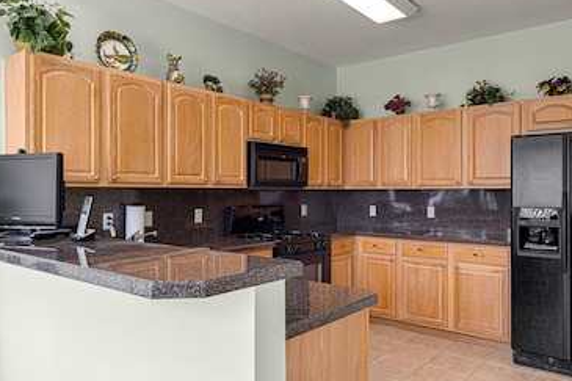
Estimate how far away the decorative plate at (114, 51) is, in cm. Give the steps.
Endpoints: (95, 50), (138, 50)
True span: about 30.2 cm
Span in the image = 138 - 95 = 43 px
Focal length: about 450 px
Distance from the camera = focal length * true span / span in the image = 450 * 30.2 / 43 = 316.0 cm
